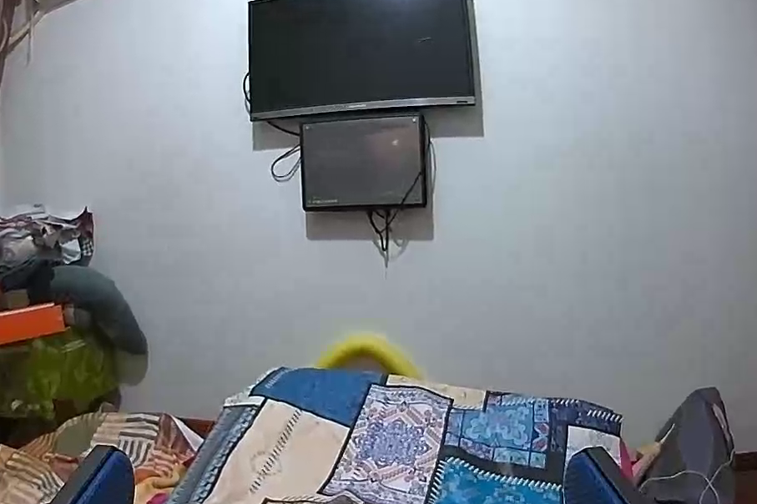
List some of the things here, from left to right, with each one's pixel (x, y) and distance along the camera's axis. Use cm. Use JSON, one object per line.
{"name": "yellow round object", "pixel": [363, 351], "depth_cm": 176.0}
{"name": "small black monitor", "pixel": [366, 163], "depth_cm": 156.7}

